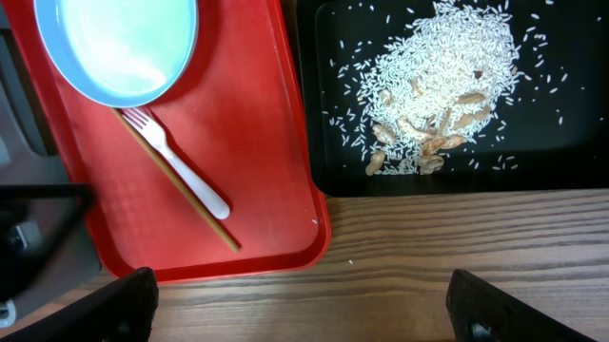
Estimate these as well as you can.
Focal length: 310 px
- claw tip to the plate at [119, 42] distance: 0.346 m.
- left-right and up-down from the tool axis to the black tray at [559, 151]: Right by 0.224 m, down by 0.025 m.
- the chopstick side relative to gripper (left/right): Left.
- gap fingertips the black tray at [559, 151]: 0.289 m.
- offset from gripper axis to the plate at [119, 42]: Left by 0.196 m, up by 0.060 m.
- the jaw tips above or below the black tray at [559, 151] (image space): Below.
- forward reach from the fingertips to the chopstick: 0.244 m.
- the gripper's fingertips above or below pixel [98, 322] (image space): Above.
